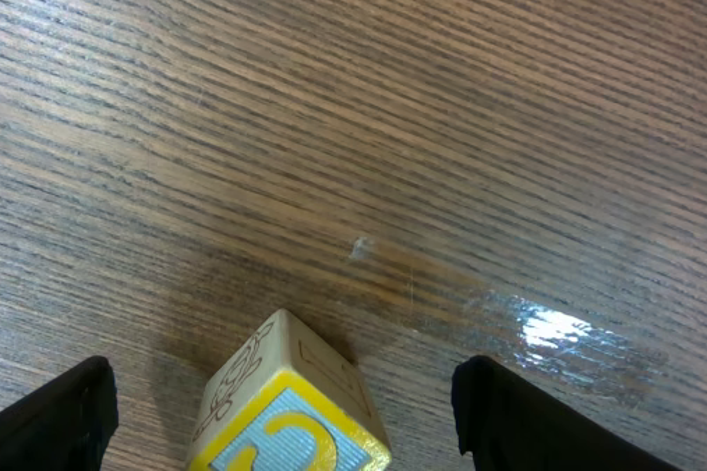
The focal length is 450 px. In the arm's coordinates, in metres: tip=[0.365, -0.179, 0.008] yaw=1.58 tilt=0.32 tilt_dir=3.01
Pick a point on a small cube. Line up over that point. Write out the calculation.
Small cube: pixel (262, 386)
Spot straight below the gripper: (289, 381)
Gap right in the picture ≈ -0.005 m
Gap up in the picture ≈ 0.005 m
Picture right, in the arm's axes = (cos(yaw), sin(yaw)) = (cos(1.58), sin(1.58)) = (-0.009, 1.000)
Picture up, in the arm's axes = (-sin(yaw), cos(yaw)) = (-1.000, -0.009)
Move = gap right · picture right + gap up · picture up = -0.005 · (-0.009, 1.000) + 0.005 · (-1.000, -0.009) = (-0.005, -0.005) m
Goal = tip + move = (0.365, -0.179) + (-0.005, -0.005) = (0.360, -0.184) m
Distance to move = √((-0.005)² + (-0.005)²) = 0.007 m
Lined up before moving (within 0.02 m)? 0.007 < 0.02, so yes
